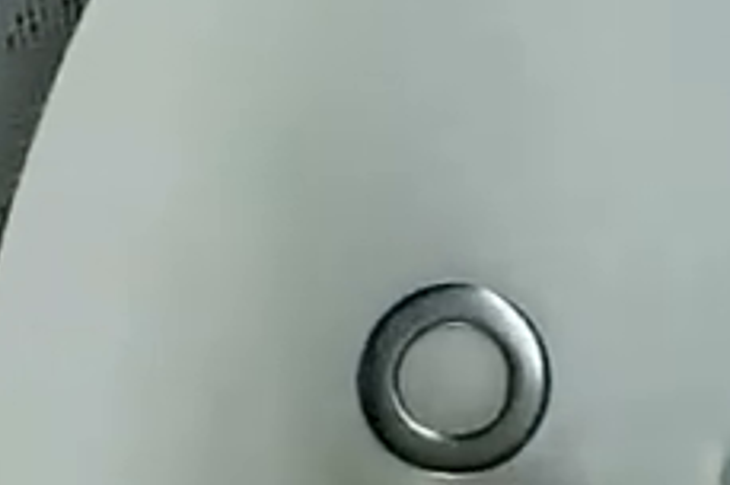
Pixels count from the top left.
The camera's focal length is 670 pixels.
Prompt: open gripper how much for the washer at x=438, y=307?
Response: About 3.9cm

